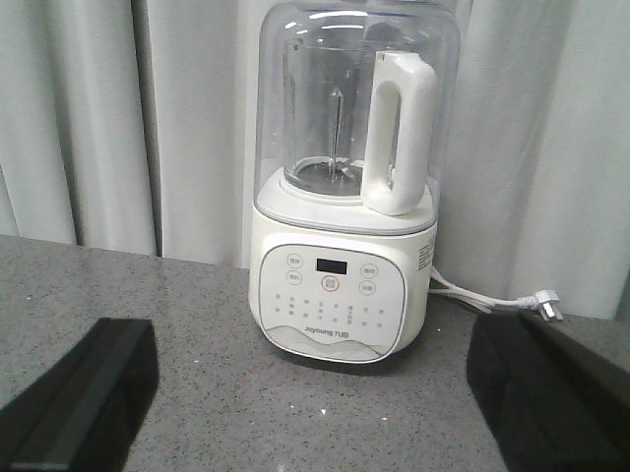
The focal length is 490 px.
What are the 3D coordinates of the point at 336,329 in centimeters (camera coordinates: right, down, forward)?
(2.0, 11.2, 49.4)

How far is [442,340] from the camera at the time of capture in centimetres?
58.1

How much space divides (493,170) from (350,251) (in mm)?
250

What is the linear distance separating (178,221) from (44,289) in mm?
190

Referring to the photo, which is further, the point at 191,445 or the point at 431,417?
the point at 431,417

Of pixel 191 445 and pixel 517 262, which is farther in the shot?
pixel 517 262

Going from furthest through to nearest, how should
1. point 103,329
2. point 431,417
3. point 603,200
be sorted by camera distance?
point 603,200 → point 431,417 → point 103,329

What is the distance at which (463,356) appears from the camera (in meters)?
0.555

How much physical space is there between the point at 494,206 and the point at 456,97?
0.485 feet

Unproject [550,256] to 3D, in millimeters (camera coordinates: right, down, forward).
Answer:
(302, 47, 632)

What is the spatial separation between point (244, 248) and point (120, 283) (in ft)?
0.567

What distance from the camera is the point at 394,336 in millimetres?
489

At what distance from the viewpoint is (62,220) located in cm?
74.7

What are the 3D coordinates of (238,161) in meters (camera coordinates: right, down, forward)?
(-0.107, -0.080, 0.673)

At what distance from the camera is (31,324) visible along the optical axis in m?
0.578

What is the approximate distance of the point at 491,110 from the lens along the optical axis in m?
0.576

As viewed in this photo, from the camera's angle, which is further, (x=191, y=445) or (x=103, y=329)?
(x=191, y=445)

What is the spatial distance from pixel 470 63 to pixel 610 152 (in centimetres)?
19.5

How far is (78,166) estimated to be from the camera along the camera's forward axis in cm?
72.9

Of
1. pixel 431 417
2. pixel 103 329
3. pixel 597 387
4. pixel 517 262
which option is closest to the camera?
pixel 597 387

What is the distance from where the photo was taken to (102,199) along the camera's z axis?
728 millimetres

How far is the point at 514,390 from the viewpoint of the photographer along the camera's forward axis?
0.084 metres

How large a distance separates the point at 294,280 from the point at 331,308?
4.6cm
